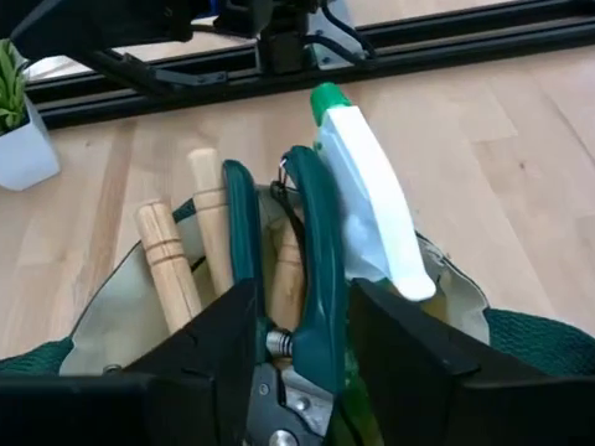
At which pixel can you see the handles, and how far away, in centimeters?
[325,325], 14.7 centimeters

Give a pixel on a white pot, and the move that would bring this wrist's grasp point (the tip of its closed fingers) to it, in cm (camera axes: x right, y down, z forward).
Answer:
(10, 156), offset (-26.9, -8.1, 23.9)

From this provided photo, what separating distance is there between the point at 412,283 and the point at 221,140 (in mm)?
318

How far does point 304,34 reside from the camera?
41.0 centimetres

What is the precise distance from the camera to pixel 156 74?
417mm

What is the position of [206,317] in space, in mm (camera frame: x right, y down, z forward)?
(-18, 19, 78)

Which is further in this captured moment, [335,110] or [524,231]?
[524,231]

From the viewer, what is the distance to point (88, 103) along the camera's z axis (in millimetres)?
433

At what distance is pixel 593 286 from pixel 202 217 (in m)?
0.284

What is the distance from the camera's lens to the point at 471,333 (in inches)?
5.67

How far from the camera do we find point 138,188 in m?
0.380

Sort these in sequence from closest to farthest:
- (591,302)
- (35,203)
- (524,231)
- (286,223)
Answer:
(286,223) < (591,302) < (524,231) < (35,203)

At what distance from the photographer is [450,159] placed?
0.375 metres

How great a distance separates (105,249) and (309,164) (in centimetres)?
25.5

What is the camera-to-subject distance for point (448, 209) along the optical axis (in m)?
0.344

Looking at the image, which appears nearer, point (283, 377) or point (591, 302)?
point (283, 377)

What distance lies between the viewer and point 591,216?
333 millimetres

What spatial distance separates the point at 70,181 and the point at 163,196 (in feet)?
0.355

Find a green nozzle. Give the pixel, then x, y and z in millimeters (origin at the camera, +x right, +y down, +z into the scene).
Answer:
(327, 98), at (12, -50, 161)

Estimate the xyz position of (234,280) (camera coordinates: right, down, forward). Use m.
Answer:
(-0.027, 0.024, 0.168)
